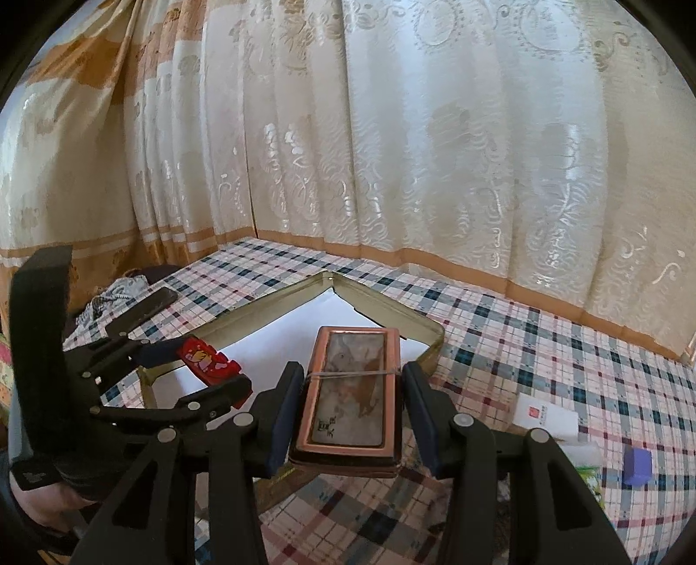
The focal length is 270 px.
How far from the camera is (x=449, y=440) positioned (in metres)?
0.069

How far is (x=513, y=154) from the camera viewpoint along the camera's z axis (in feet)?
0.932

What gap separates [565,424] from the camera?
0.173 m

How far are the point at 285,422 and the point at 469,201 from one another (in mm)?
395

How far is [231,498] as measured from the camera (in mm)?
44

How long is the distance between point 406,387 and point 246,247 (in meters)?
0.618

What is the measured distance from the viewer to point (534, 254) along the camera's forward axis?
1.118 feet

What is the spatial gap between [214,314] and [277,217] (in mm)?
314

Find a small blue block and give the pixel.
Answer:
(637, 472)

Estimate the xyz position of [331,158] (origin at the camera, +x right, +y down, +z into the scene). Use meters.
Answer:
(-0.035, -0.254, 0.435)

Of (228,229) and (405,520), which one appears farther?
(228,229)

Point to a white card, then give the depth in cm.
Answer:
(548, 417), 18.3 cm

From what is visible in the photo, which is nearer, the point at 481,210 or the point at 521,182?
the point at 521,182

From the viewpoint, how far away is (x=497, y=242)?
1.205ft

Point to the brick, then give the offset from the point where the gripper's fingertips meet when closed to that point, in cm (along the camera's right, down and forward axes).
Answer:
(209,363), offset (-9.8, 0.7, 3.1)

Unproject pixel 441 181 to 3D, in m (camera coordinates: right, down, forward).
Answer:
(0.144, -0.188, 0.381)

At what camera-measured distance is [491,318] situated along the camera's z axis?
1.179ft

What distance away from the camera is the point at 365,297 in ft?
1.158

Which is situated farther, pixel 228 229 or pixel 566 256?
pixel 228 229

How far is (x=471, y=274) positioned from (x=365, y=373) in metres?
0.379

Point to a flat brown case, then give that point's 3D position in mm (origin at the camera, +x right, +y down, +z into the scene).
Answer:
[348,396], at (-1, 39, 103)
